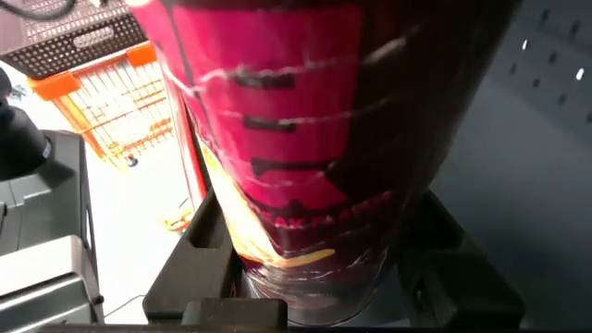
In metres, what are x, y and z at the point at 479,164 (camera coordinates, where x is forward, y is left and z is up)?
(0.253, -0.156, 0.001)

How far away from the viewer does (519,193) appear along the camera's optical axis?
23.4 cm

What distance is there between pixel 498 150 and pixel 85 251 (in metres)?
0.45

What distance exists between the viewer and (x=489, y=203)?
231mm

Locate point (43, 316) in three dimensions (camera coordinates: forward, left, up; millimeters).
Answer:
(319, 266, -161)

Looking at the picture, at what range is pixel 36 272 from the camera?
325 millimetres

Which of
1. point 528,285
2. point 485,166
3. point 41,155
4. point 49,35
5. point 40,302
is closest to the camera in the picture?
point 528,285

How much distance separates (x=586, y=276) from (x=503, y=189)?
72mm

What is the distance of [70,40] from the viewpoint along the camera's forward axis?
56.5cm

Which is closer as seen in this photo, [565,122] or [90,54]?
[565,122]

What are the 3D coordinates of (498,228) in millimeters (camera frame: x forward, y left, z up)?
(218, -148, -45)

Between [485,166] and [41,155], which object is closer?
[485,166]

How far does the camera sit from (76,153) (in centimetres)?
44.5

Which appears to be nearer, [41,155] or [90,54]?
[41,155]

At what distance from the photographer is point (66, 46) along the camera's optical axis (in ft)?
1.86

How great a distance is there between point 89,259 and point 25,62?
17.09 inches

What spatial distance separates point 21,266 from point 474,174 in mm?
462

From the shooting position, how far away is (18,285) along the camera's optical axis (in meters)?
0.32

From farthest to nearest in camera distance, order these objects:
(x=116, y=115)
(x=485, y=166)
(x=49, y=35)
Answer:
(x=116, y=115) > (x=49, y=35) > (x=485, y=166)

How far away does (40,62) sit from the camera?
563 millimetres

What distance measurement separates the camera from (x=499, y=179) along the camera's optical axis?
0.24 meters

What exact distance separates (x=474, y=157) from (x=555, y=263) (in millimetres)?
94

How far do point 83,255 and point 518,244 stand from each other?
42.9 cm
